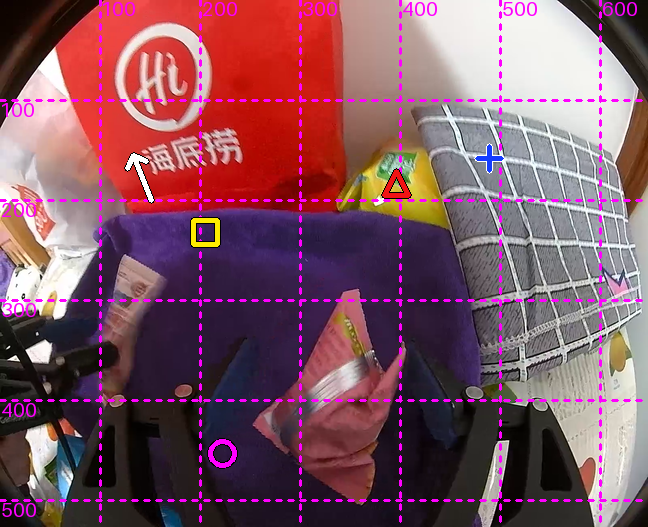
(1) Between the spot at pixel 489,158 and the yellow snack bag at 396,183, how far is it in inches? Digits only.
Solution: 3.5
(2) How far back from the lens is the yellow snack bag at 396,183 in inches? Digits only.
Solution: 6.9
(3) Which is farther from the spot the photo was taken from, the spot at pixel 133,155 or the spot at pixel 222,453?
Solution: spot at pixel 133,155
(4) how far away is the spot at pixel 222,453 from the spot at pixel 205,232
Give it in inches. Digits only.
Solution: 6.7
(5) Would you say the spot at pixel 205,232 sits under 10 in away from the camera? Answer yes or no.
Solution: Yes.
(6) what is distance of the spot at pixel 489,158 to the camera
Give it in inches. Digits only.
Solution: 6.3
